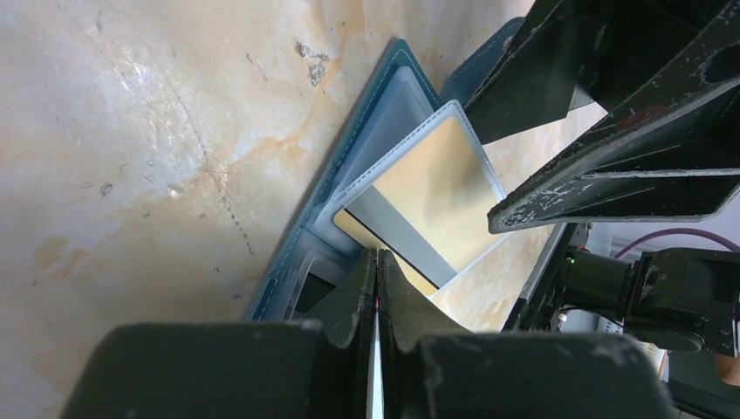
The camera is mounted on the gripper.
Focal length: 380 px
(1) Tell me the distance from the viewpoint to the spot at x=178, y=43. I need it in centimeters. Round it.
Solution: Approx. 9 centimeters
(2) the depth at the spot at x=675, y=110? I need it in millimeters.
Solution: Approx. 101 millimeters
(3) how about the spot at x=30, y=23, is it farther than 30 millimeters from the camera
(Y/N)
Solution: Y
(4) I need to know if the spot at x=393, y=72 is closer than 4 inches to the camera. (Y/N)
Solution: N
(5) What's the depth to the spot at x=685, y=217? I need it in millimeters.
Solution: Approx. 134 millimeters
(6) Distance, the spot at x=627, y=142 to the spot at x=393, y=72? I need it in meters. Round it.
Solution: Approx. 0.08 meters
